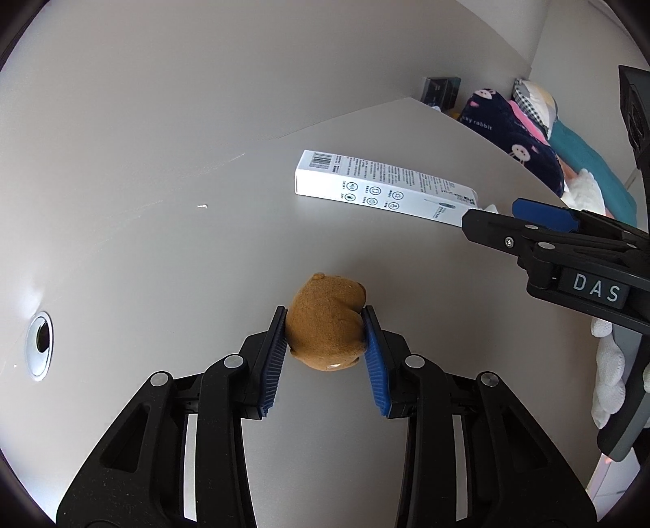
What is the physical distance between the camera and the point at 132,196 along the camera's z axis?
158mm

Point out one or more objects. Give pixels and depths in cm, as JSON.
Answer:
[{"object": "long white printed carton", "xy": [382, 185], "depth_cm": 16.5}, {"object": "grey table", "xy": [162, 284], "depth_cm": 14.0}]

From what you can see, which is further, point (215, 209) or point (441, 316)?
point (215, 209)

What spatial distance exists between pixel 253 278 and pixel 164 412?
10.3 cm

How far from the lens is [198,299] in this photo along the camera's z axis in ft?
0.452

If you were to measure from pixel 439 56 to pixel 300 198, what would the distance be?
0.406 meters

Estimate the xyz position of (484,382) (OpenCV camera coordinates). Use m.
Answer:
(0.051, 0.040, 0.062)

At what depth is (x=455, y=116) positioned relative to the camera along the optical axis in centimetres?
48.2

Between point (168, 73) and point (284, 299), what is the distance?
180mm

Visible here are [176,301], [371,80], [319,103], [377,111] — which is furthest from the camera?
[377,111]

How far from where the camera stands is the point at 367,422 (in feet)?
0.355

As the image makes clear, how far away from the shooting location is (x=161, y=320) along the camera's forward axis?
12.7 centimetres

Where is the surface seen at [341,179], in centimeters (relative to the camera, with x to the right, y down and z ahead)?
(1.0, -5.5, 16.9)

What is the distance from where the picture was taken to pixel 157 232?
0.529ft

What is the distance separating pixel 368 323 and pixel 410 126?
275 mm

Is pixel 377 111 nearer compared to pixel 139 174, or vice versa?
pixel 139 174

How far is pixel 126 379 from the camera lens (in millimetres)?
103

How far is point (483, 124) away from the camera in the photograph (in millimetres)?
406
